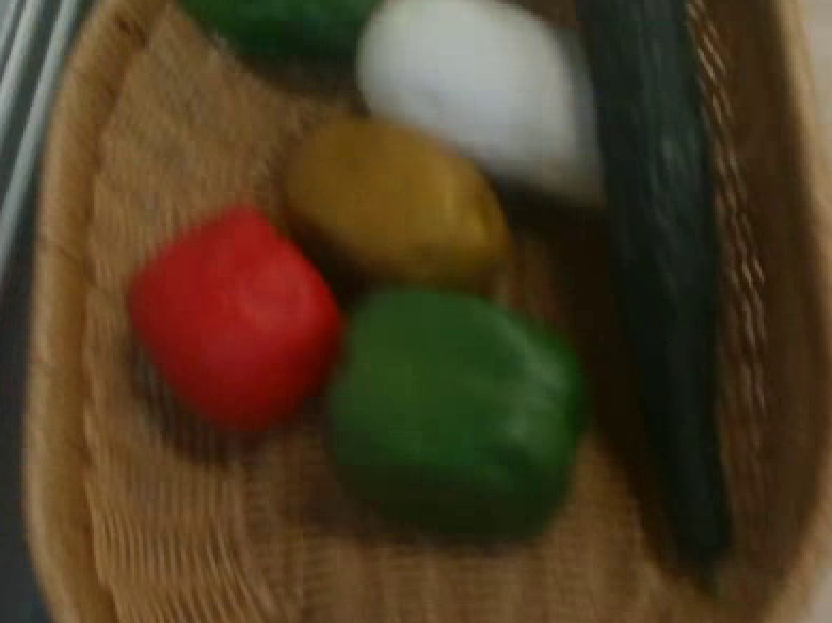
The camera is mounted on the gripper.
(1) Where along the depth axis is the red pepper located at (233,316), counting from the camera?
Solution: About 42.6 centimetres.
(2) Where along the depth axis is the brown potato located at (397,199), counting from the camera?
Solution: About 44.4 centimetres.
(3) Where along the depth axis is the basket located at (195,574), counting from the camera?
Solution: About 45.0 centimetres.
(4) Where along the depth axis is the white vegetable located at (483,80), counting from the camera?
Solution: About 44.7 centimetres.
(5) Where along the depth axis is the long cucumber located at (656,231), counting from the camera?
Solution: About 41.8 centimetres.
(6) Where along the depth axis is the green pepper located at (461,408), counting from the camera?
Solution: About 40.8 centimetres.
